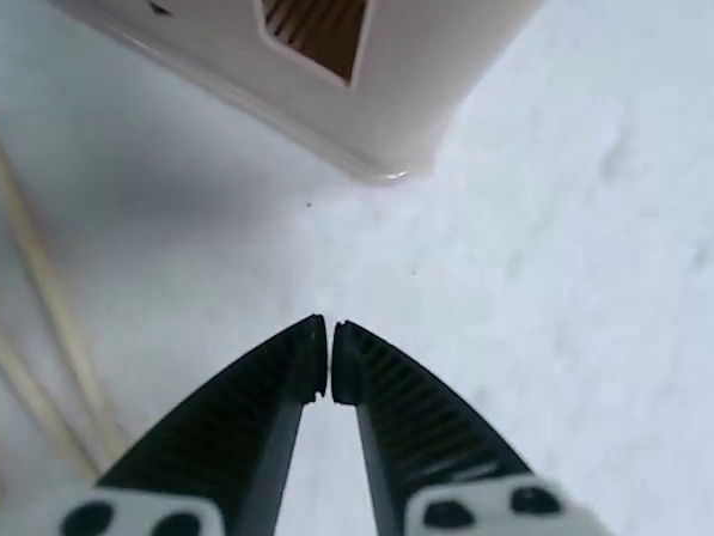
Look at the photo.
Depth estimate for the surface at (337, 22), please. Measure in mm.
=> 123 mm
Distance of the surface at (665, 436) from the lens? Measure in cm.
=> 19.2 cm
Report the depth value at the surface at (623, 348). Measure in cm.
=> 19.3 cm
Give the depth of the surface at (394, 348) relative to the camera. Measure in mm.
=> 123 mm
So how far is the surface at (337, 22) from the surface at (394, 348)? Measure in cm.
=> 7.5 cm
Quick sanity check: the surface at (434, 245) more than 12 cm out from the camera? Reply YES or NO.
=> YES
